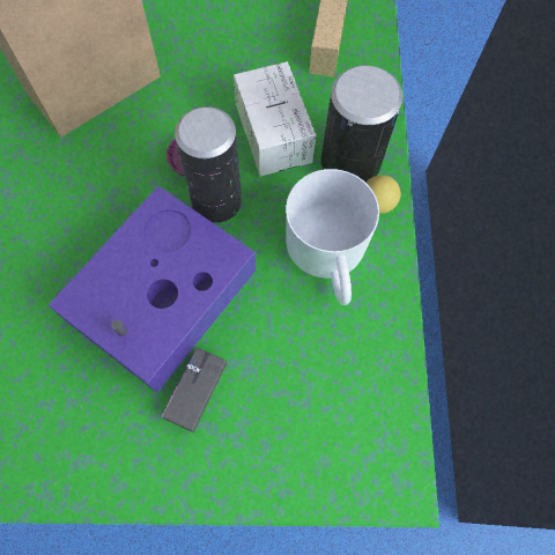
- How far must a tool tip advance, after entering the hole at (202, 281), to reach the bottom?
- 2.2 centimetres
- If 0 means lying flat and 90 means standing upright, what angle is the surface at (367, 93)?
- 0°
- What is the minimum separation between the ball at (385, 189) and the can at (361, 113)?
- 0.4 centimetres
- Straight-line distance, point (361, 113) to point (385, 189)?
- 9.5 centimetres
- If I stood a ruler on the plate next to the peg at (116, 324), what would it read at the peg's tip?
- 2.1 centimetres
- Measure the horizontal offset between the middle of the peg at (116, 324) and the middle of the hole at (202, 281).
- 8.6 centimetres
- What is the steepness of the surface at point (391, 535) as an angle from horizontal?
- 0°
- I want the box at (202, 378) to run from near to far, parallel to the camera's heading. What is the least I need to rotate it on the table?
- 22°
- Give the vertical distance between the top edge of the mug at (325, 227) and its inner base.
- 6.5 centimetres
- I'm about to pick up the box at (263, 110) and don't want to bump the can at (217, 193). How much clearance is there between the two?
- 2.9 centimetres
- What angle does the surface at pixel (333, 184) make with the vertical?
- 2°
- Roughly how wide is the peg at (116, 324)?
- 0.9 centimetres
